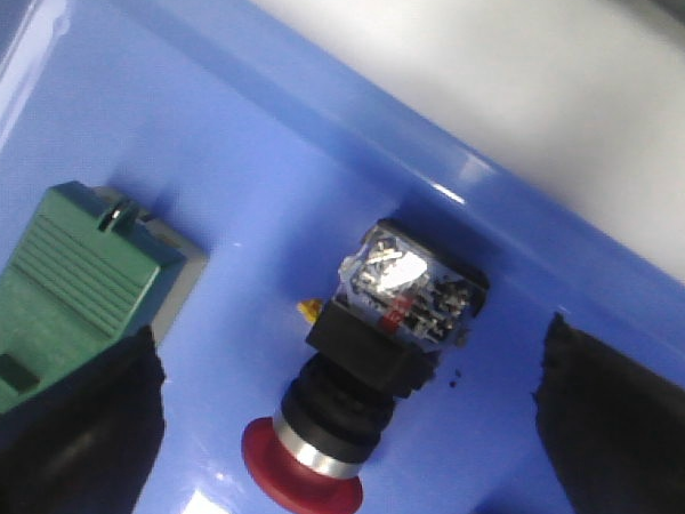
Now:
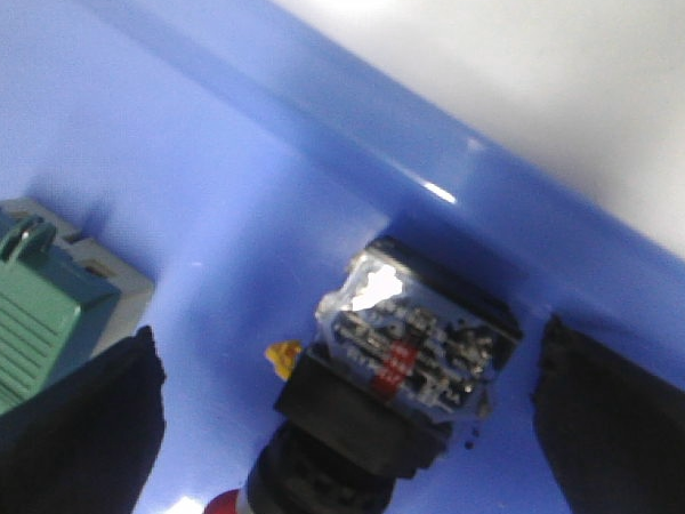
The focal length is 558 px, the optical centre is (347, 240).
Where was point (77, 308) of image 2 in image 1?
[157, 268]
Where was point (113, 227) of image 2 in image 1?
[176, 211]
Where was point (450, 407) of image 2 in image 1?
[436, 339]
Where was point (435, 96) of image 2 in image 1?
[431, 112]
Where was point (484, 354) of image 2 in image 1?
[462, 302]
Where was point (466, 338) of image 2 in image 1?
[449, 289]
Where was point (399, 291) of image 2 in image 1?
[401, 255]
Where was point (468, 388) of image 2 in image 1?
[450, 326]
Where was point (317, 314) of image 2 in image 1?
[340, 271]
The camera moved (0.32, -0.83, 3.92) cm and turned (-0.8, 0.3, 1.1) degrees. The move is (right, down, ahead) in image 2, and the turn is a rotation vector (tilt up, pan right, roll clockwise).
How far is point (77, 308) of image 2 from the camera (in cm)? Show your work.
Same point in image 1: (157, 268)
Lens distortion: small
Corrected for the turn = (157, 268) rotated by (0.8, -0.3, -1.1) degrees = (154, 264)
Disparity in x = 154 − 77 = 77 px
Pixels from centre = 154 − 347 = -193 px
Depth = (focal length × move right − pixels from centre × move ahead) ÷ disparity = (558 × 0.32 − (-193) × 3.92) ÷ 77 = (178.56 − (-756.56)) ÷ 77 = 935.12 ÷ 77 = 12.1 cm
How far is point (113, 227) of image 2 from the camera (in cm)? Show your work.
Same point in image 1: (176, 211)
Lens distortion: small
Corrected for the turn = (176, 211) rotated by (0.8, -0.3, -1.1) degrees = (172, 206)
Disparity in x = 172 − 113 = 59 px
Pixels from centre = 172 − 347 = -175 px
Depth = (focal length × move right − pixels from centre × move ahead) ÷ disparity = (558 × 0.32 − (-175) × 3.92) ÷ 59 = (178.56 − (-686)) ÷ 59 = 864.56 ÷ 59 = 14.7 cm
